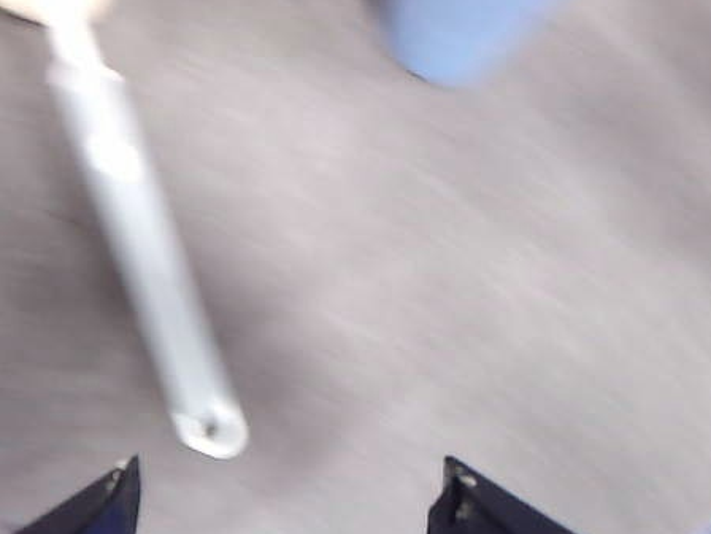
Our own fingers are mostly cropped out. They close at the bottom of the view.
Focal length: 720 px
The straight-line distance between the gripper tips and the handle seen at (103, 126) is 21.0 cm.
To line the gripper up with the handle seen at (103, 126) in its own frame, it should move 7.4 cm left and 4.9 cm up.
